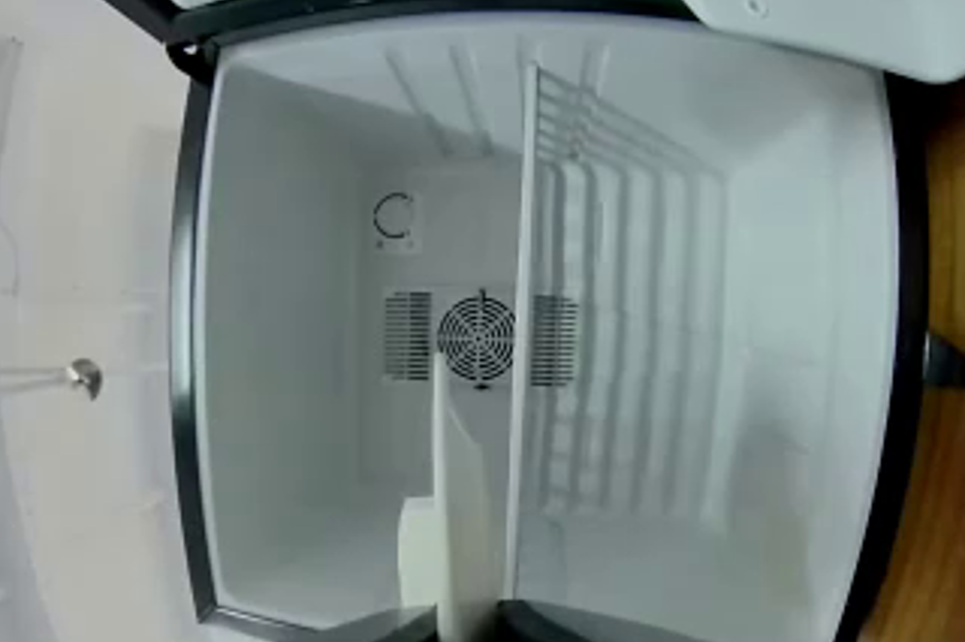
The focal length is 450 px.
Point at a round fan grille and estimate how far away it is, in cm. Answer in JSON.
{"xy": [474, 336], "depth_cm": 45.5}
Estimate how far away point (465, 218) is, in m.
0.448
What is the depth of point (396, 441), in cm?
47.5
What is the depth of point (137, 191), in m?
3.081
